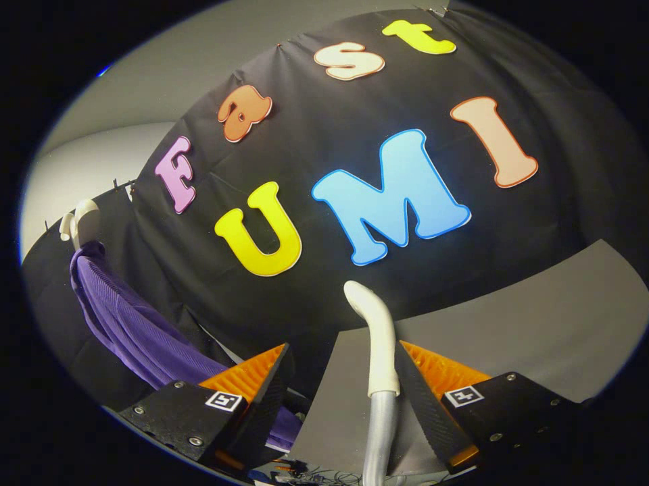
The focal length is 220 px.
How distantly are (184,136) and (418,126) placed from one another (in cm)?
88.8

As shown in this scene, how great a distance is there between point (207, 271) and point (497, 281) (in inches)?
40.99

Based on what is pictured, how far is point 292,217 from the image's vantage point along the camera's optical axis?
67.2 centimetres

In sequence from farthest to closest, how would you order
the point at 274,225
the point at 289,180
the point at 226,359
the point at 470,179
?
the point at 226,359 → the point at 274,225 → the point at 289,180 → the point at 470,179

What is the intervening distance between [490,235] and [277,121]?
717 millimetres

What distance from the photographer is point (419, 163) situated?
18.84 inches

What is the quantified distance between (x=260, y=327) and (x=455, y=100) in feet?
3.613

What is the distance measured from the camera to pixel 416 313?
2.023ft

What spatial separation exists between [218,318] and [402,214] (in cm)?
87.1

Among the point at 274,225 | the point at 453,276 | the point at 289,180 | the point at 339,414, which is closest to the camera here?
the point at 339,414

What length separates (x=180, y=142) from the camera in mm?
705

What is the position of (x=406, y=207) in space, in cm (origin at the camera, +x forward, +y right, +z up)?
(53.4, 20.9, 10.6)

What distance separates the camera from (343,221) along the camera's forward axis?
616 mm

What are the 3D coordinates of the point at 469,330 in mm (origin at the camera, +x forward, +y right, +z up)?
(243, 205, -142)

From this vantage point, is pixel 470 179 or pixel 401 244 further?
pixel 401 244

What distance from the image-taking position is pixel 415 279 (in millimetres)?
588

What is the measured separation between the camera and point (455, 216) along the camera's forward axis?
489mm

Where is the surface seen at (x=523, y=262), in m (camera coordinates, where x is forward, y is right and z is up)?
(0.437, 0.560, -0.058)

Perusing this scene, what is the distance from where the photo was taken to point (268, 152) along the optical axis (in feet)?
2.053

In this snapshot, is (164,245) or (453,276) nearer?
(453,276)

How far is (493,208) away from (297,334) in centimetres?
82.2

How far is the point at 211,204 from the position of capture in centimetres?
75.2

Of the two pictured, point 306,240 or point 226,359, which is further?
point 226,359
